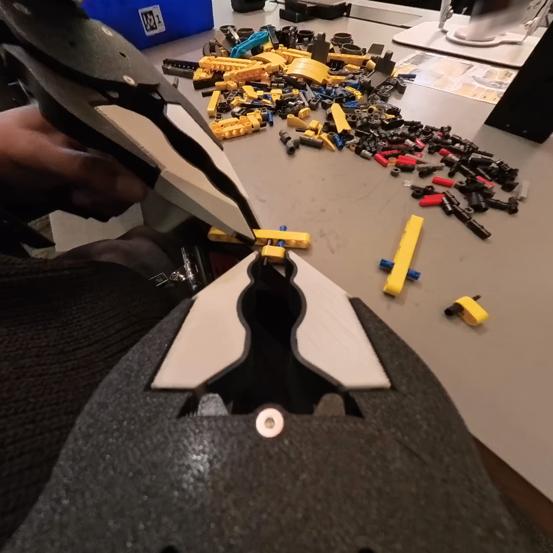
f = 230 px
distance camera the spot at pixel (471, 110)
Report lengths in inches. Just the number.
10.6

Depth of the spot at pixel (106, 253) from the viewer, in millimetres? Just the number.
256

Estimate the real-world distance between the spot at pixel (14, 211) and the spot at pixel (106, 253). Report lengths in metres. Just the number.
0.094

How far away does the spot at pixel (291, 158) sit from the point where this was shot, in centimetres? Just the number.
22.2

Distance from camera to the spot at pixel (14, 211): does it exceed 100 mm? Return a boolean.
true

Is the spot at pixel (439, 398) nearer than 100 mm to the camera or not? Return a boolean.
true

